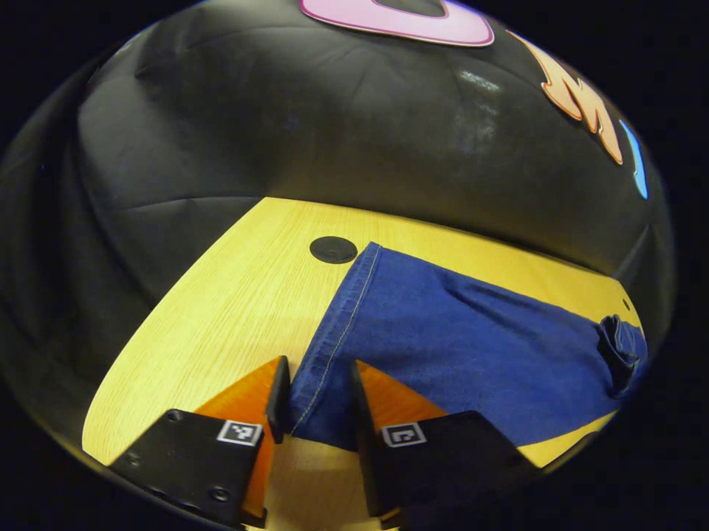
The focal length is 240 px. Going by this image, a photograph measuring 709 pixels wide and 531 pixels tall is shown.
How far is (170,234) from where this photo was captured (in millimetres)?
373

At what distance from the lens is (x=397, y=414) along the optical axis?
0.070 m

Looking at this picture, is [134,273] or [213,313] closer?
[213,313]

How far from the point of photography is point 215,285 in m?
0.212

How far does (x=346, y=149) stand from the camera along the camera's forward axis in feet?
1.039

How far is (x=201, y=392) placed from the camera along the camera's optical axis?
0.392 ft

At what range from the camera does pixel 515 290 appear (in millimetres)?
275

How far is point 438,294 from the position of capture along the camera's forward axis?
23.2 cm

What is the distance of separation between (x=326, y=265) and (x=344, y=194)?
179 mm

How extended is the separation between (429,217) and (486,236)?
12.6 cm

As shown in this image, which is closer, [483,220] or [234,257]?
[234,257]

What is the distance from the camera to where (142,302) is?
0.343m

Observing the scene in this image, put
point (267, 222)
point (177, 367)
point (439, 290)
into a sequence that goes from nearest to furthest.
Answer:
point (177, 367)
point (439, 290)
point (267, 222)

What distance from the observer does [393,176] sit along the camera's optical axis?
34.5cm

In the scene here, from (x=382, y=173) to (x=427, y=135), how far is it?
0.102m

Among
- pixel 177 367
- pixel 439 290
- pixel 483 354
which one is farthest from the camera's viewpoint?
pixel 439 290

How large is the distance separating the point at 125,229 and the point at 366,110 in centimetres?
49.9

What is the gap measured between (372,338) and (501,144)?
365mm

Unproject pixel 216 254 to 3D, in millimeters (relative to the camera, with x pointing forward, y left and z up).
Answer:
(251, 166, 16)

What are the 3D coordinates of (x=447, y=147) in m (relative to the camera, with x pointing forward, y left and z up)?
(0.294, -0.146, 0.198)

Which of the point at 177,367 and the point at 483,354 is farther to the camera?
the point at 483,354

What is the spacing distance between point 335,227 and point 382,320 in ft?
0.604

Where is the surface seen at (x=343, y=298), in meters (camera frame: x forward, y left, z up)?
(0.211, 0.010, -0.034)
